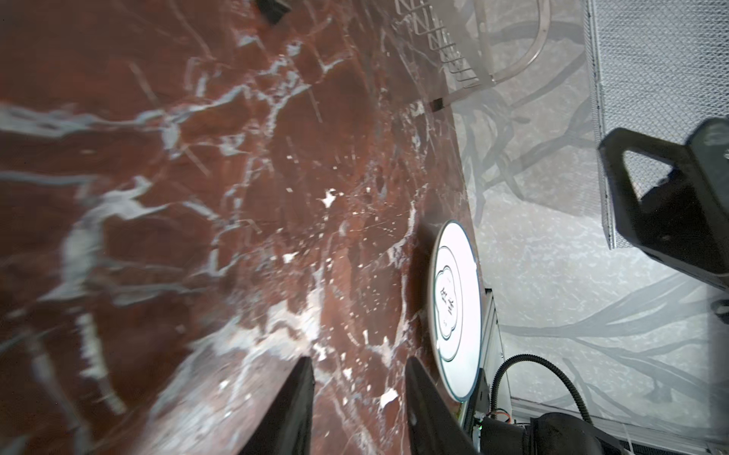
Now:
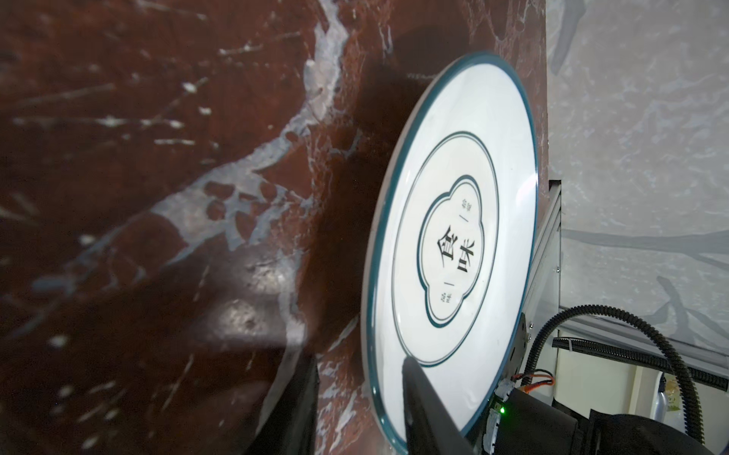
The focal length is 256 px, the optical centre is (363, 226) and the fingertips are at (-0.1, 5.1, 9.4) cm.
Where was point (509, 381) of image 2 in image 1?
[483, 414]
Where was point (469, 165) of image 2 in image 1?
[448, 261]
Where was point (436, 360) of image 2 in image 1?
[446, 358]
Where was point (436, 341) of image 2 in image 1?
[445, 347]
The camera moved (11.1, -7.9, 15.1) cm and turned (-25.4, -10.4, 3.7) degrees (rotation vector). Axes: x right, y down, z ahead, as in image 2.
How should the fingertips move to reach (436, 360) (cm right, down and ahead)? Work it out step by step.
In image 1: (446, 358)
Lens distortion: small
Corrected for the turn = (446, 358) rotated by (25.4, 10.4, -3.7) degrees = (493, 232)
Parallax in y = 232 - 360 = -128 px
Pixels from centre = 232 - 226 = 6 px
Depth = (focal length * move down - pixels from centre * move ahead) / parallax = (256 * (-7.9) - 6 * 15.1) / (-128) = (-2022.4 - 90.6) / (-128) = -2113 / (-128) = 16.5 cm
Right of the camera ≈ 4.7 cm
Down from the camera ≈ 8.1 cm
From the fingertips = (right, down, depth) - fingertips = (4.7, 8.1, 16.5) - (-0.1, 5.1, 9.4) = (4.8, 3.0, 7.1) cm
Between the fingers? no
